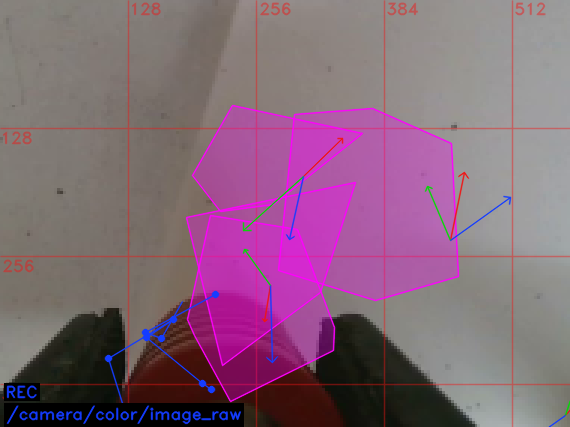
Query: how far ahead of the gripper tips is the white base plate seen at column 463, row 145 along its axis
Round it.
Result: 5 cm
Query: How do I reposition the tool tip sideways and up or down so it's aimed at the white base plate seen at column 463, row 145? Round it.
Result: 5 cm to the right, 1 cm up
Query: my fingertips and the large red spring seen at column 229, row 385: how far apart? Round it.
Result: 2 cm
